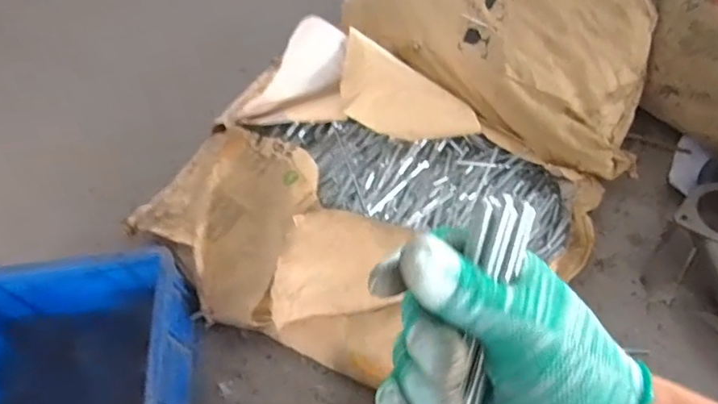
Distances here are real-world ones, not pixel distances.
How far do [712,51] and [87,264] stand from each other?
1016 millimetres

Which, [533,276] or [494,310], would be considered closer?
[494,310]

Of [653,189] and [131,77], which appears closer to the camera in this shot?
[653,189]

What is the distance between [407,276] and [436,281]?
0.040 feet

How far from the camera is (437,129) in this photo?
86.6 cm

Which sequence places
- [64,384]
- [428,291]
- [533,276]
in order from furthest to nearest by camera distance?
[64,384], [533,276], [428,291]

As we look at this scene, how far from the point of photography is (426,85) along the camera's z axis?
848 mm

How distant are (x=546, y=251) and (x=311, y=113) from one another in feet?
1.412

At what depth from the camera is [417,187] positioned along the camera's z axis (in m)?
0.897

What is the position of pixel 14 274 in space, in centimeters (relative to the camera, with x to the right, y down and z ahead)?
(-46.0, 9.9, 82.9)

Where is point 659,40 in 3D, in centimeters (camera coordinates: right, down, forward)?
(50.3, -27.1, 86.0)

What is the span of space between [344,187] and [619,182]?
477 millimetres

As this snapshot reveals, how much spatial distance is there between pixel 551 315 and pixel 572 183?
0.694 meters

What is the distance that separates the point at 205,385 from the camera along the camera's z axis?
82.7cm

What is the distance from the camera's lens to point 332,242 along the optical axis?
79.8cm

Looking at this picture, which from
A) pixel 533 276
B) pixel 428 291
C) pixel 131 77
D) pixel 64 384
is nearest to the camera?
pixel 428 291

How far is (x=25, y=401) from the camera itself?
2.664 feet

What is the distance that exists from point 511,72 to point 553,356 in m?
0.700

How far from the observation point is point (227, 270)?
2.794ft

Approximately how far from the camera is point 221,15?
1.357 metres

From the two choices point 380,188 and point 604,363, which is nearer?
point 604,363

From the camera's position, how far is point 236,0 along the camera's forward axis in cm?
136.5

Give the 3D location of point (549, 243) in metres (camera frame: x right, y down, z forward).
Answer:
(0.308, 0.068, 0.851)
